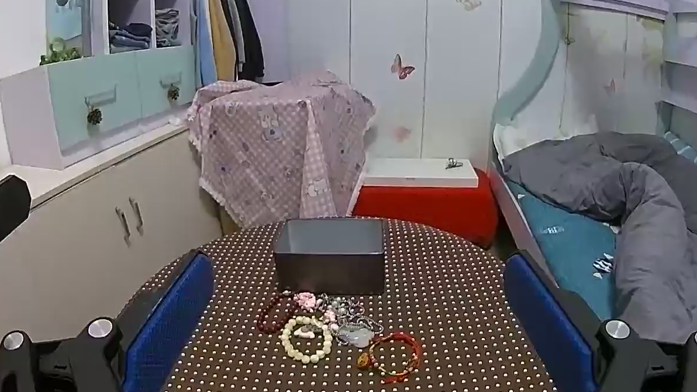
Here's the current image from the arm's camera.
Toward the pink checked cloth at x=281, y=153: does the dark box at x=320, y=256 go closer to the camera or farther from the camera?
farther
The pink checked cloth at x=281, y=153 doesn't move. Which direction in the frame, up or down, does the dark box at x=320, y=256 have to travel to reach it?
up
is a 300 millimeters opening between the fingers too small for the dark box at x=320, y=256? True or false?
False
